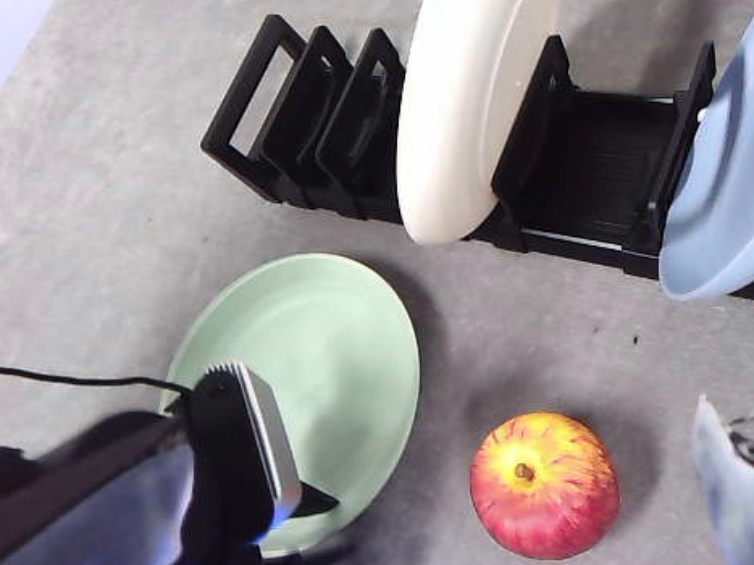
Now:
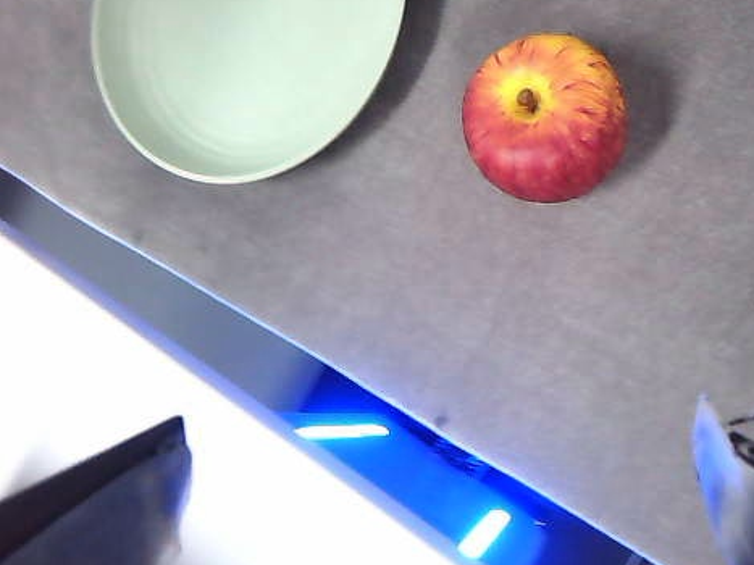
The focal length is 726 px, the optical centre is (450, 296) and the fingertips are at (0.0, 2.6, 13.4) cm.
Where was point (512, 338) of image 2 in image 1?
out of view
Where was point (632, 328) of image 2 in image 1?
out of view
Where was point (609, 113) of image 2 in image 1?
[595, 480]
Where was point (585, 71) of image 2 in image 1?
[568, 447]
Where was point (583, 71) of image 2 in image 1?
[567, 447]
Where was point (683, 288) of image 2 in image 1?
out of view
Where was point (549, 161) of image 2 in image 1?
[548, 528]
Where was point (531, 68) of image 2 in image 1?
[524, 445]
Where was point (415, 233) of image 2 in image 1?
out of view
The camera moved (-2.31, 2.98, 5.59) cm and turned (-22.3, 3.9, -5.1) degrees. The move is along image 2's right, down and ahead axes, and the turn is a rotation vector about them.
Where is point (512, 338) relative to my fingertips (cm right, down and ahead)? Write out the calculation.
Same point in image 1: out of view, so can't triangulate
Estimated depth: about 36.6 cm
Right of the camera = (x - centre x) * depth / focal length = (512 - 450) * 36.6 / 726 = 3.1 cm
Down from the camera = (y - centre y) * depth / focal length = (338 - 296) * 36.6 / 726 = 2.1 cm
From the fingertips = (right, down, depth) - fingertips = (3.1, 2.1, 36.6) - (0.0, 2.6, 13.4) = (3.1, -0.5, 23.2) cm
Would closing now pinch that exact spot? no
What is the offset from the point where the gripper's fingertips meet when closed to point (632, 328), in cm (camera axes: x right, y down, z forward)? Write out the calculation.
Same point in image 1: out of view, so can't triangulate
Estimated depth: about 34.9 cm
Right of the camera = (x - centre x) * depth / focal length = (632 - 450) * 34.9 / 726 = 8.7 cm
Down from the camera = (y - centre y) * depth / focal length = (328 - 296) * 34.9 / 726 = 1.5 cm
From the fingertips = (right, down, depth) - fingertips = (8.7, 1.5, 34.9) - (0.0, 2.6, 13.4) = (8.7, -1.1, 21.5) cm
Would closing now pinch that exact spot? no
